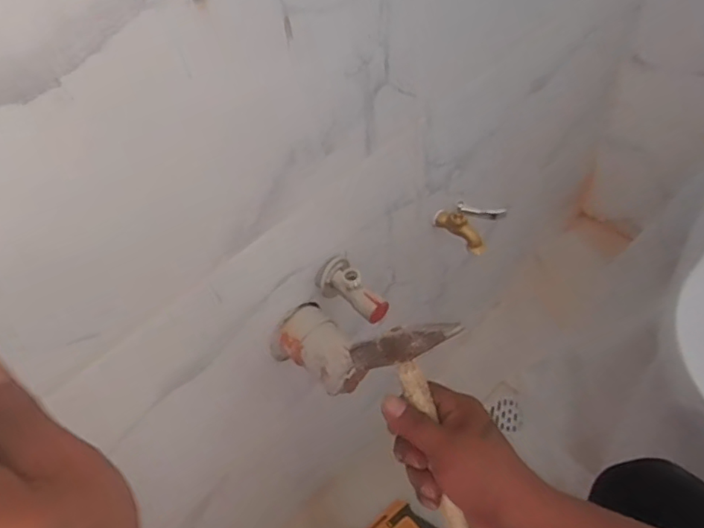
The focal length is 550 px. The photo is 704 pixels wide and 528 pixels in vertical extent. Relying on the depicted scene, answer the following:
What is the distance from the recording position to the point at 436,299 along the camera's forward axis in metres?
0.863

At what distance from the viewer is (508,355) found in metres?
1.077

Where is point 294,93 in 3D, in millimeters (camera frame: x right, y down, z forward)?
(-45, -133, 437)

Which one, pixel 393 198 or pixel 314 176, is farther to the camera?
pixel 393 198

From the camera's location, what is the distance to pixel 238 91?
39.8cm

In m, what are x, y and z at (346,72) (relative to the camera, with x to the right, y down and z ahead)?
(-0.005, -0.163, 0.477)

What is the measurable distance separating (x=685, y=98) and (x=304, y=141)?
31.15 inches

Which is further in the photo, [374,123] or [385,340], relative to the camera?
[374,123]

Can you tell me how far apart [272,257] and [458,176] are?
0.325 meters

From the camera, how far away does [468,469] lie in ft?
1.237

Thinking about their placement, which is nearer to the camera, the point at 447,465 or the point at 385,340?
the point at 447,465

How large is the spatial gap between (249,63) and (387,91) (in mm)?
172

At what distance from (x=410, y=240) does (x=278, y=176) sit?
29.1 cm

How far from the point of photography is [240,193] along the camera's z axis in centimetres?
45.2

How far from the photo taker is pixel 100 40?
313mm

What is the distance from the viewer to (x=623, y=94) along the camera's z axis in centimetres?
107.1

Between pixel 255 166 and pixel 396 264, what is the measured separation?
31.9cm

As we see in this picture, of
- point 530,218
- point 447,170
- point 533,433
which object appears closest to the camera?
point 447,170

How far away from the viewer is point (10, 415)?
20.7 centimetres

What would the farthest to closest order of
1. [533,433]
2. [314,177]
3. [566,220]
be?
[566,220] → [533,433] → [314,177]

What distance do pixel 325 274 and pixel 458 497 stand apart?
0.287 m

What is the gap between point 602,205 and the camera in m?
1.239

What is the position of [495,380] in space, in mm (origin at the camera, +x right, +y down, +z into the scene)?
(288, 233, 1094)
